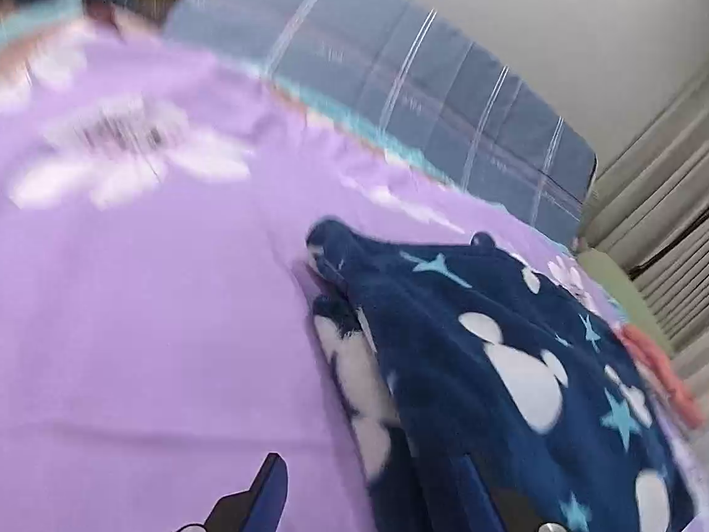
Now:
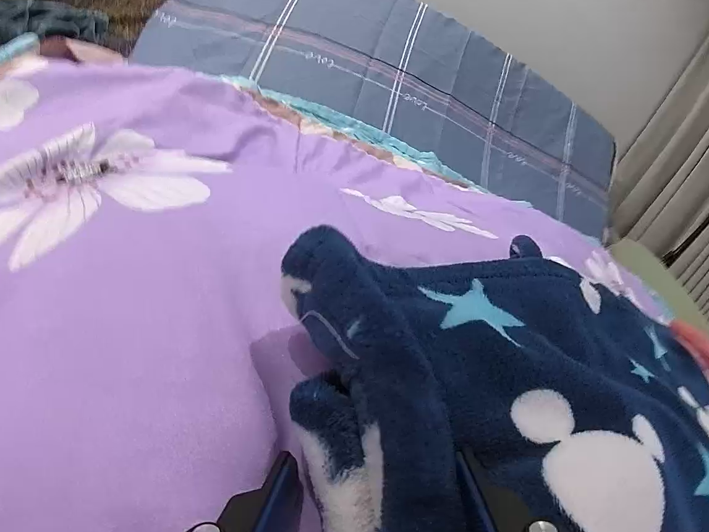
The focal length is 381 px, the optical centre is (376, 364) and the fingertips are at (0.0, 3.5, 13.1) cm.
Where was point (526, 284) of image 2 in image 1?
[477, 260]
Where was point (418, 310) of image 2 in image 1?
[397, 261]
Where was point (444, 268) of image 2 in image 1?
[418, 246]
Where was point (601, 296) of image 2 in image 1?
[541, 282]
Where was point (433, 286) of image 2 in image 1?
[409, 252]
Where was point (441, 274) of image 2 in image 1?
[415, 248]
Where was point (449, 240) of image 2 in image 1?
[425, 229]
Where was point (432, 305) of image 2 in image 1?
[407, 261]
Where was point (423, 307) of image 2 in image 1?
[400, 261]
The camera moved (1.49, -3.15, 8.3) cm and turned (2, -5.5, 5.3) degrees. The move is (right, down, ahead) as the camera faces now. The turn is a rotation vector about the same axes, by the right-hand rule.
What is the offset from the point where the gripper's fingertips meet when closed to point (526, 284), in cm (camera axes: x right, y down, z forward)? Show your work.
In image 1: (477, 260)
Lens distortion: too large to triangulate
Depth by eye ≈ 20.2 cm
Right of the camera ≈ 8.6 cm
Down from the camera ≈ -4.6 cm
From the fingertips = (right, down, depth) − fingertips = (8.6, -4.6, 20.2) − (0.0, 3.5, 13.1) = (8.6, -8.1, 7.1) cm
Is that point where the fingertips would close? no
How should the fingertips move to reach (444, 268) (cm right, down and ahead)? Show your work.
In image 1: (418, 246)
Lens distortion: too large to triangulate
Depth by eye ≈ 18.3 cm
Right of the camera ≈ 3.4 cm
Down from the camera ≈ -4.7 cm
From the fingertips = (right, down, depth) − fingertips = (3.4, -4.7, 18.3) − (0.0, 3.5, 13.1) = (3.4, -8.2, 5.2) cm
Is that point where the fingertips would close? no
